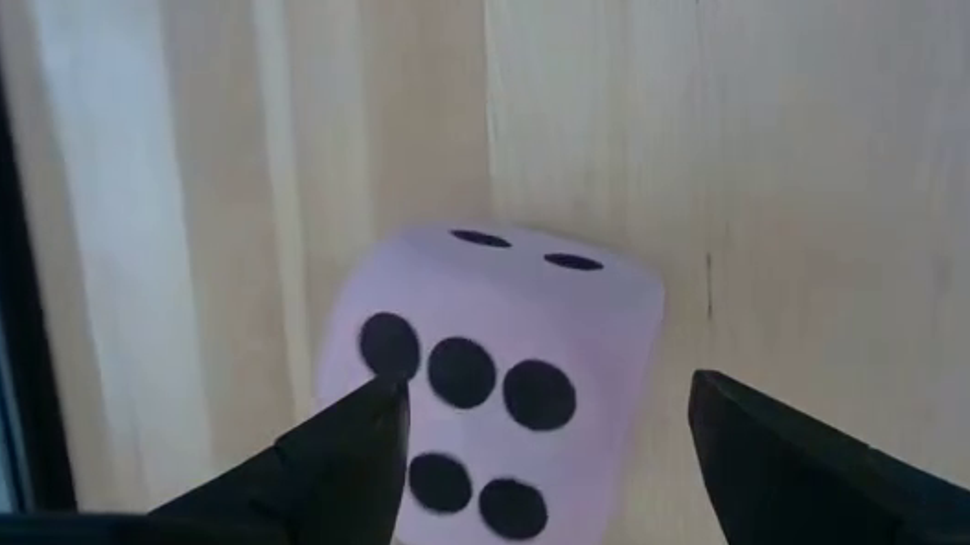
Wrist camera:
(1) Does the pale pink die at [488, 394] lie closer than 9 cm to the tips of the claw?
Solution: Yes.
